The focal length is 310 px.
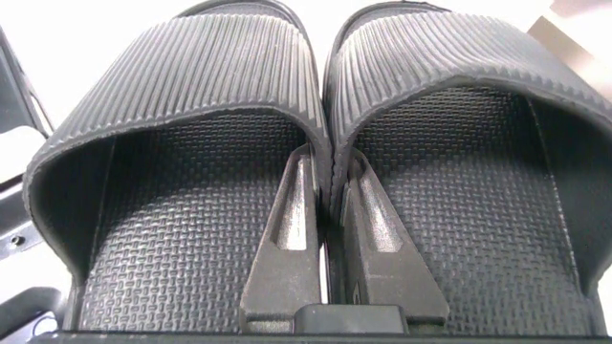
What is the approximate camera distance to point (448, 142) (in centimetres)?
14.0

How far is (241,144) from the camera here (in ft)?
0.409

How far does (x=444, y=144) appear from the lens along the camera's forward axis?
0.459ft
